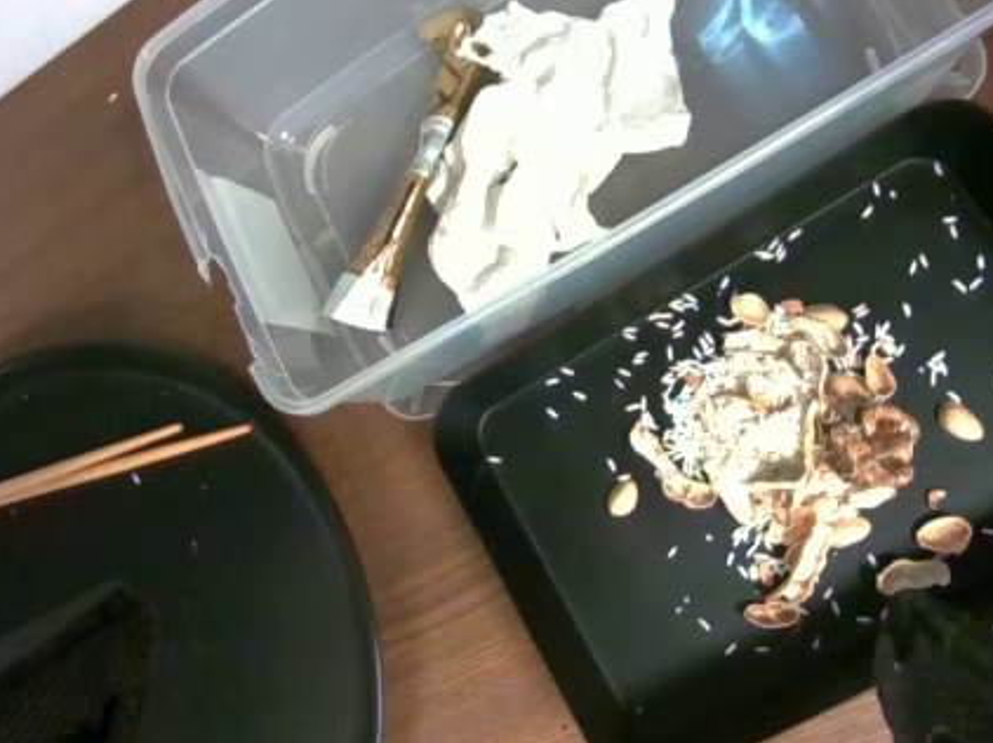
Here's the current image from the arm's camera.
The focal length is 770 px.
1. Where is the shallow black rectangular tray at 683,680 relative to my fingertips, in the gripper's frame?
right 3.0 in, down 8.2 in and forward 7.0 in
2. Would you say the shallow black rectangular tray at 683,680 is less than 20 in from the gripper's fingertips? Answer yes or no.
yes
